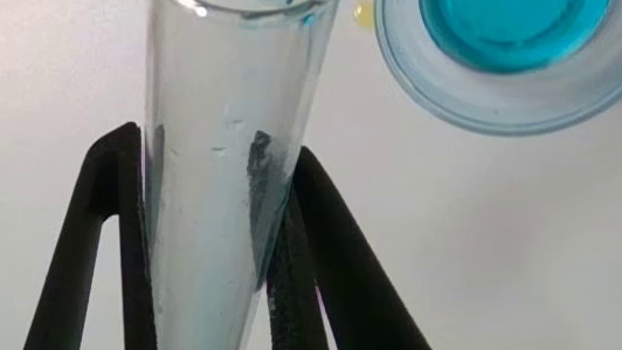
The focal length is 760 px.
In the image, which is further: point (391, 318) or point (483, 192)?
point (483, 192)

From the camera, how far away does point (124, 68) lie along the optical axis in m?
0.333

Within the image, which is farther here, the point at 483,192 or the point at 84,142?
the point at 84,142

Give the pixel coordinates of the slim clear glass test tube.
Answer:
(232, 149)

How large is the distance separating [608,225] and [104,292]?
227 millimetres

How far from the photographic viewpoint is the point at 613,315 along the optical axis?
33.7 cm

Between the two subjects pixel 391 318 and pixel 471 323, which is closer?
pixel 391 318

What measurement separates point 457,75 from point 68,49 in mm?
168

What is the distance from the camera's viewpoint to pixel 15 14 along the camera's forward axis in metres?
0.332

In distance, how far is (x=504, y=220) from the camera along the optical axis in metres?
0.331

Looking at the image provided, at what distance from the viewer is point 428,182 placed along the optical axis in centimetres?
33.0

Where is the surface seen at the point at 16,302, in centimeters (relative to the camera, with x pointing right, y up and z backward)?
(-16.0, -7.0, -39.0)

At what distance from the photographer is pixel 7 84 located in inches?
13.59

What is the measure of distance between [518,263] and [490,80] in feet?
0.265

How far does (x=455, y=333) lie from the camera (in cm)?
35.2

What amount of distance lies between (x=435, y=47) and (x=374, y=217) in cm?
7.7

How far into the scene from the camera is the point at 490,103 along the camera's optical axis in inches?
11.33

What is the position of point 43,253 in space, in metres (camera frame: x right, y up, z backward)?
(-0.139, -0.041, -0.376)
